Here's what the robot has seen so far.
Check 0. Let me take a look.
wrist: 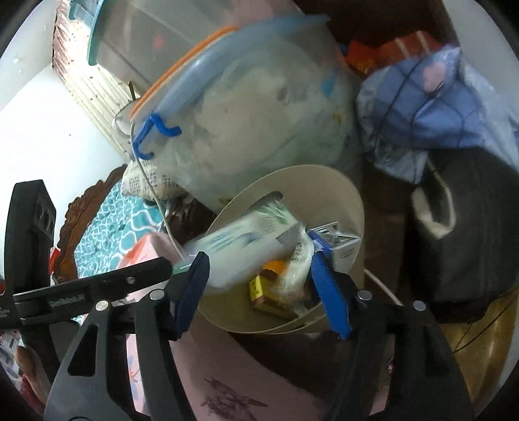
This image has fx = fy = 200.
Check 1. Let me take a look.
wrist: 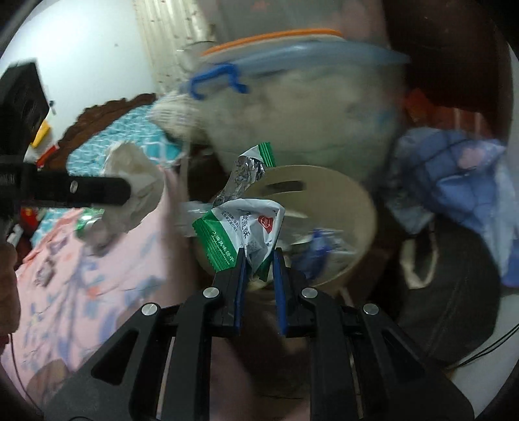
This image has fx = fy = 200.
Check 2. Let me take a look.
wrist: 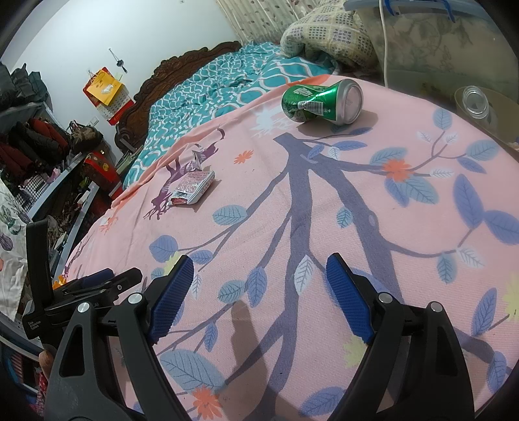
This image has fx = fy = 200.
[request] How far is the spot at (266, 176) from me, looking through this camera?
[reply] 0.219 meters
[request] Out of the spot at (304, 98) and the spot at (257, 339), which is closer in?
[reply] The spot at (257, 339)
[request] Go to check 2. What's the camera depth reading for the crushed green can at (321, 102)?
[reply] 0.187 meters
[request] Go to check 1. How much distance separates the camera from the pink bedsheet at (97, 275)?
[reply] 0.206 meters
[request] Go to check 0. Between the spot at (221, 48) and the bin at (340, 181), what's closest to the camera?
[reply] The spot at (221, 48)
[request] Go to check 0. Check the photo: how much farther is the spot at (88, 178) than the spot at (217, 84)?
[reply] 1.490 meters
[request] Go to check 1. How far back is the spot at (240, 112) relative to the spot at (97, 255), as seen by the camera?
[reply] 0.091 meters
